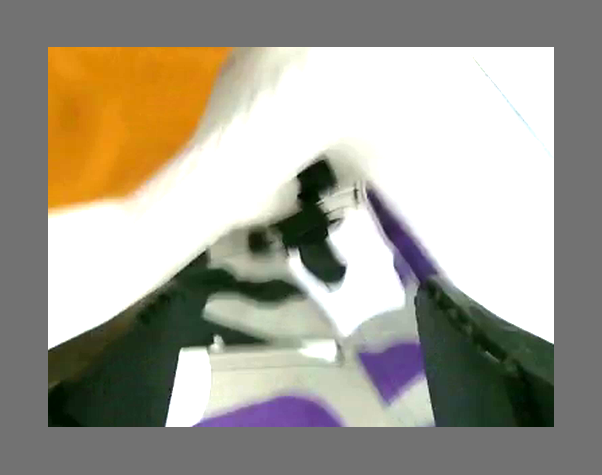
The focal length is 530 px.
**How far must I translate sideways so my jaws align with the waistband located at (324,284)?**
For the waistband located at (324,284): 1.2 cm right.

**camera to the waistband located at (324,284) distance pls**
The depth is 24.7 cm.

